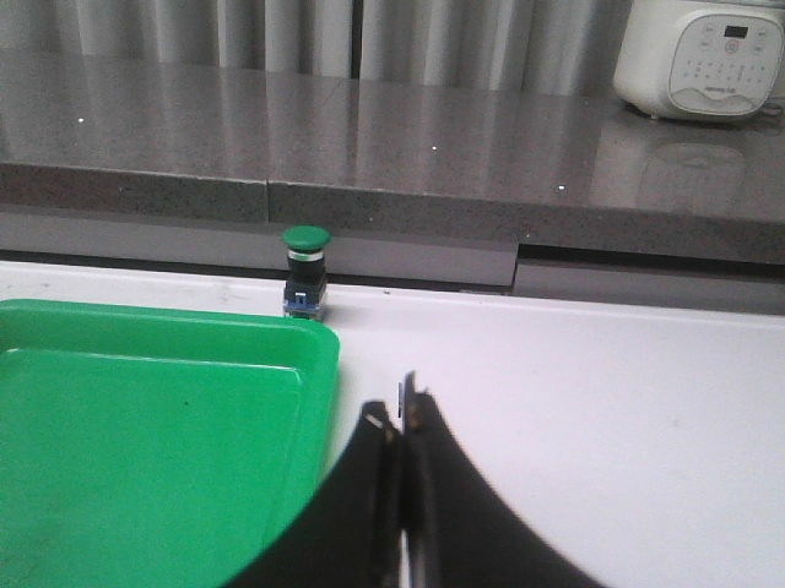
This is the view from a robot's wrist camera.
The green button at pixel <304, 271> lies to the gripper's left.
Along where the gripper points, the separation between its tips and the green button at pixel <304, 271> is 13 in.
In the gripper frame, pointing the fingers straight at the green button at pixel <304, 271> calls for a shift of 3 in to the left and 3 in down.
